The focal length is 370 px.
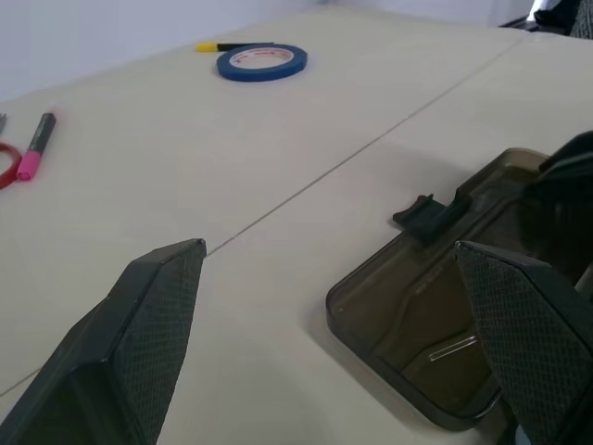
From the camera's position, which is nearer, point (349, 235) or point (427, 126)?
point (349, 235)

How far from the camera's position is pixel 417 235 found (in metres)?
0.22

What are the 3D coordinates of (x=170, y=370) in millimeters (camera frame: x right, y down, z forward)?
(-26, 30, 74)

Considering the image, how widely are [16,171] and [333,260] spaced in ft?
0.95

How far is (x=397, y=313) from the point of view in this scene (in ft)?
0.59

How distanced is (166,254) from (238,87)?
404mm

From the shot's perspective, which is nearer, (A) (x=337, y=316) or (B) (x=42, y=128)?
(A) (x=337, y=316)

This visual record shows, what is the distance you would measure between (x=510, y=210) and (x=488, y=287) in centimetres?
17.7

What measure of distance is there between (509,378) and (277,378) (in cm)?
10.7

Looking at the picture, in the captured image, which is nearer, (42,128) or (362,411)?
(362,411)

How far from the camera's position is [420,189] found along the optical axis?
261 mm

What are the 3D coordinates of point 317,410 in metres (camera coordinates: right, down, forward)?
(0.009, 0.077, 0.150)

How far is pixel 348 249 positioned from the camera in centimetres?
22.0

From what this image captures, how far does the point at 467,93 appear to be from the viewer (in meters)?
0.39

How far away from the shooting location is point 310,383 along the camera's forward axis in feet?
0.52

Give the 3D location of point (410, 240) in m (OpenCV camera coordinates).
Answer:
(0.068, 0.009, 0.217)

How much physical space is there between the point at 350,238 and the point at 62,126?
0.35 meters

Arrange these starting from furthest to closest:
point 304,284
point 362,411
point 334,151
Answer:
point 334,151 → point 304,284 → point 362,411

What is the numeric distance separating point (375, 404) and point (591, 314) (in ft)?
0.35

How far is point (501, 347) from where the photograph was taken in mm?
79

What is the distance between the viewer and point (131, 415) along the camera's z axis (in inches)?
2.38

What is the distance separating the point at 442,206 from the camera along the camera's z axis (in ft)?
0.79

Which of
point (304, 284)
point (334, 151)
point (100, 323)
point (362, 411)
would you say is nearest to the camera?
point (100, 323)
